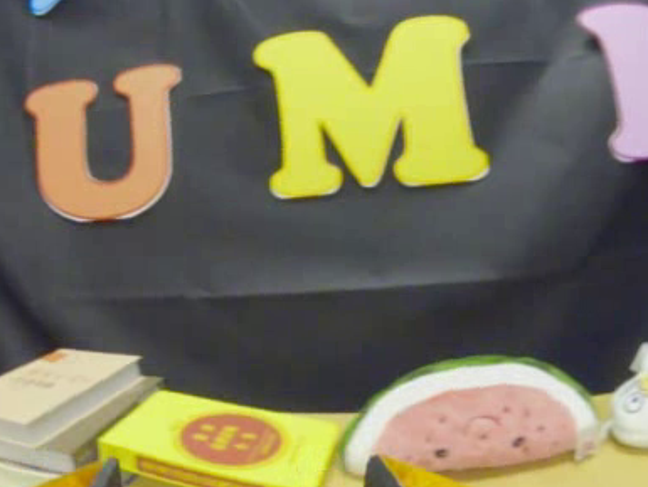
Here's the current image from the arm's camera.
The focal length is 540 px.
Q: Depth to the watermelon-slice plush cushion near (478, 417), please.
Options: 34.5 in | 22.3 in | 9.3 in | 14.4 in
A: 22.3 in
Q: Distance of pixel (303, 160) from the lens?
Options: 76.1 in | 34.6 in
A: 34.6 in
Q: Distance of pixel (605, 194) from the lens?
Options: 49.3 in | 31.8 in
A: 31.8 in
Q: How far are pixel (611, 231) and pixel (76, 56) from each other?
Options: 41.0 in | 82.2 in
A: 41.0 in
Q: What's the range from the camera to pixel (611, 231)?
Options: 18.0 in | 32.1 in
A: 32.1 in
